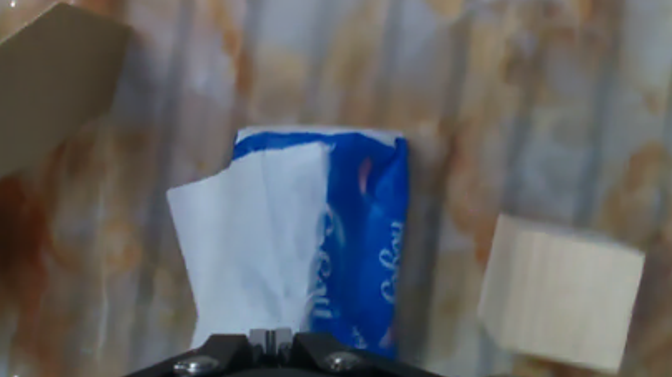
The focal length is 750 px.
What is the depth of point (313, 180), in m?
0.38
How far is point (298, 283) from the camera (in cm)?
37.5
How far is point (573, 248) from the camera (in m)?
0.37
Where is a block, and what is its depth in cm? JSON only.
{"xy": [563, 278], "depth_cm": 36.8}
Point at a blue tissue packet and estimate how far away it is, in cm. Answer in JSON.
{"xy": [358, 258], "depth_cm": 40.0}
